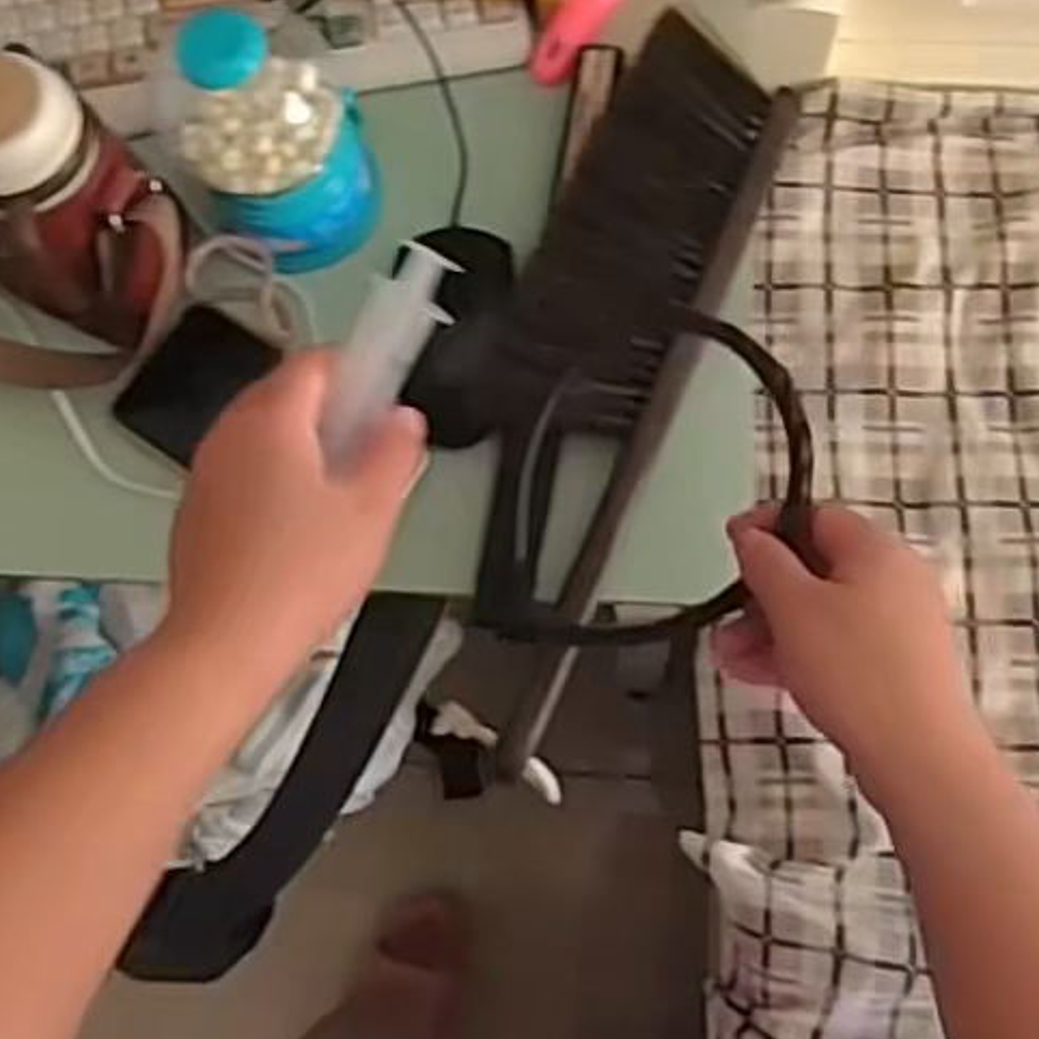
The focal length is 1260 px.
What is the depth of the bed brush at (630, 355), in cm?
58.6
